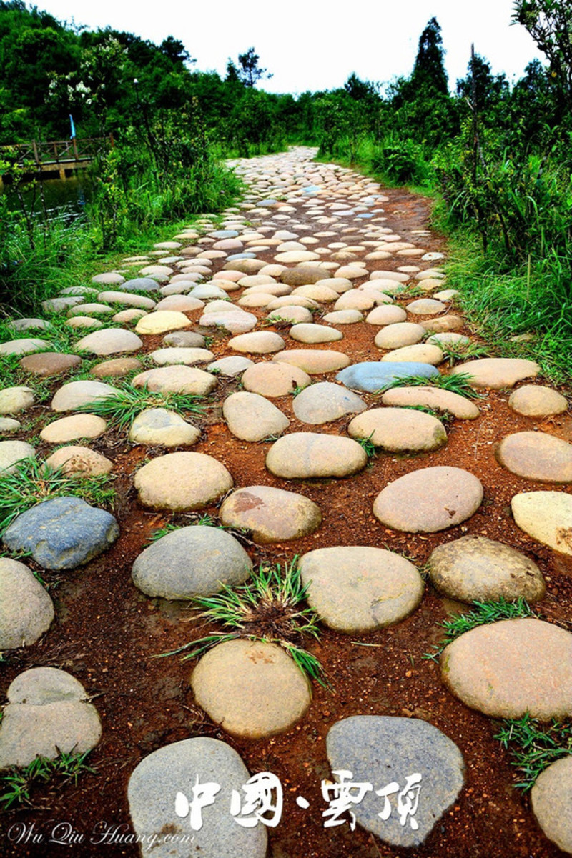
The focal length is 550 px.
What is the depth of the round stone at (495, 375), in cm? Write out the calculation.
Edges: (452, 373), (538, 373)
Physical size ≈ 36.2 cm
Size in pixels = 538 − 452 = 86 px
Distance from the camera = focal length × physical size ÷ size in pixels = 550 × 36.2 ÷ 86 = 231.5 cm
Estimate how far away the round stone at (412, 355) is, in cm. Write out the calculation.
Edges: (385, 354), (443, 359)
Physical size ≈ 26.4 cm
Size in pixels = √((443 − 385)² + (359 − 354)²) = 58 px
Distance from the camera = focal length × physical size ÷ size in pixels = 550 × 26.4 ÷ 58 = 250.3 cm
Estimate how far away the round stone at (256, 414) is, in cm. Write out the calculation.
Edges: (223, 417), (286, 417)
Physical size ≈ 23.7 cm
Size in pixels = 286 − 223 = 63 px
Distance from the camera = focal length × physical size ÷ size in pixels = 550 × 23.7 ÷ 63 = 206.9 cm
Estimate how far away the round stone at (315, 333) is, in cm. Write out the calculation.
Edges: (288, 333), (342, 333)
Physical size ≈ 27.1 cm
Size in pixels = 342 − 288 = 54 px
Distance from the camera = focal length × physical size ÷ size in pixels = 550 × 27.1 ÷ 54 = 276.0 cm
